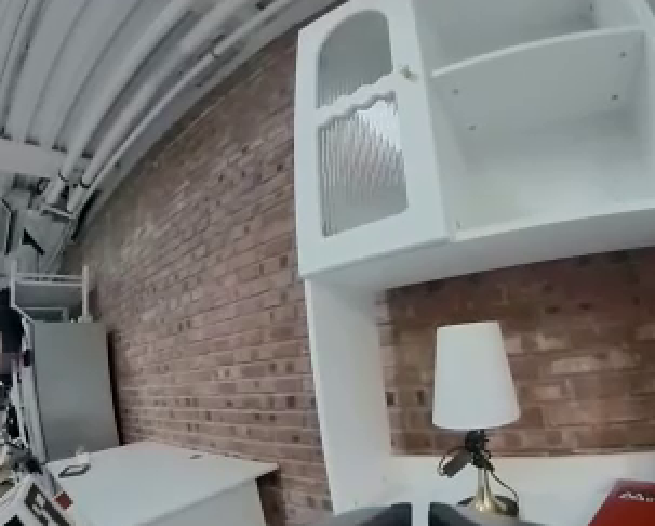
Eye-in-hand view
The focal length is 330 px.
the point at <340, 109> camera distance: 67.1 cm
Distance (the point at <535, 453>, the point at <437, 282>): 49.8 cm
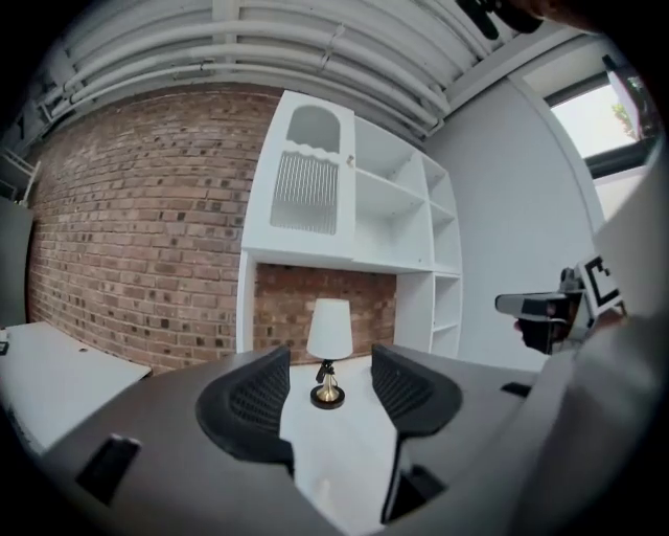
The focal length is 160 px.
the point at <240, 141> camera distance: 64.9 cm
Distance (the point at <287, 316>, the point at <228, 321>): 26.4 cm
